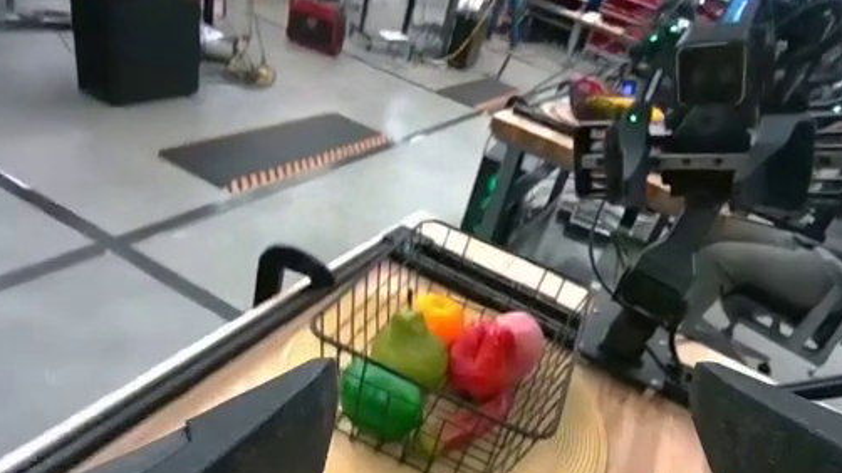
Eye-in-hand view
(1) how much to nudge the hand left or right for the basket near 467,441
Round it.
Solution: For the basket near 467,441: 2cm to the left.
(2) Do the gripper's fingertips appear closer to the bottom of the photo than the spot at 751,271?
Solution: Yes.
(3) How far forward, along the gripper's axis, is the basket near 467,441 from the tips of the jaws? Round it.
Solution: Approx. 36cm.
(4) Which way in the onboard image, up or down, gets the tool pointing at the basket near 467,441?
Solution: Direction: down.
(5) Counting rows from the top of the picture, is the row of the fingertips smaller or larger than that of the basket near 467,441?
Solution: The row number is smaller for the fingertips.
